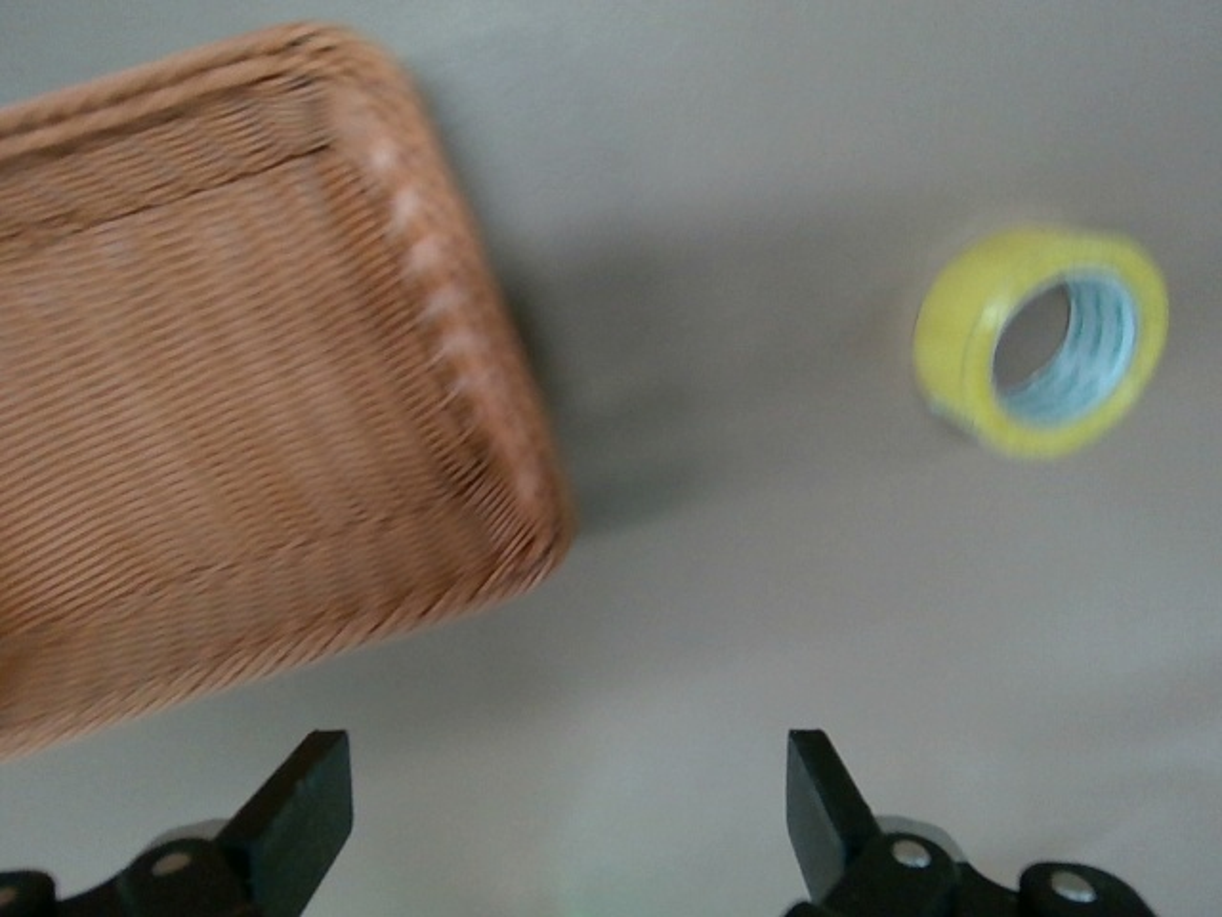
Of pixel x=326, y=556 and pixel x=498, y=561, pixel x=326, y=556 is lower.
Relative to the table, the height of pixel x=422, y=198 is 0.063 m.
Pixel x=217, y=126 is 0.044 m above the table.
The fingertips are 0.237 m off the table.
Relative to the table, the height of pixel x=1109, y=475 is 0.000 m.
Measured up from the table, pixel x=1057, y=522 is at 0.000 m.
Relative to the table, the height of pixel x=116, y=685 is 0.048 m.
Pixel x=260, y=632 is 0.047 m above the table.
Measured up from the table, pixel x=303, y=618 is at 0.046 m.
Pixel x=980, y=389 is 0.045 m above the table.
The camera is 0.363 m above the table.
